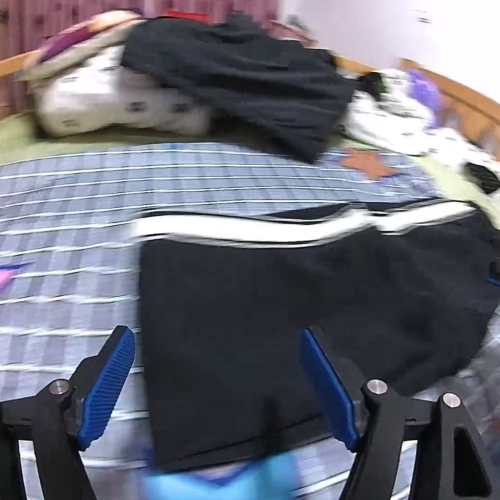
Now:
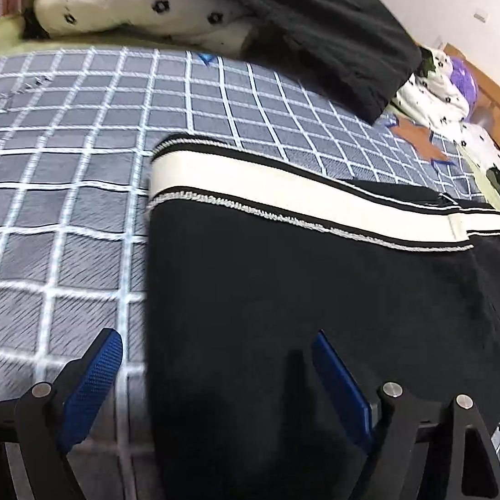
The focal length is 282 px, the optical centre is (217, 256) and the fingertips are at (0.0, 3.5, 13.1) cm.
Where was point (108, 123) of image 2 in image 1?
[106, 206]
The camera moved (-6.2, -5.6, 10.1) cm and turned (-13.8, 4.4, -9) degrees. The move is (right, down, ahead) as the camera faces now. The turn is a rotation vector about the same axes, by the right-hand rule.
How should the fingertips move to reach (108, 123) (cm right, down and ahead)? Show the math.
Match in image 1: (106, 206)
Lens distortion: too large to triangulate
Estimated depth ≈ 21.8 cm
Right of the camera ≈ -9.8 cm
Down from the camera ≈ -12.0 cm
Offset = (right, down, depth) - fingertips = (-9.8, -12.0, 21.8) - (0.0, 3.5, 13.1) = (-9.8, -15.5, 8.7) cm
Between the fingers? no
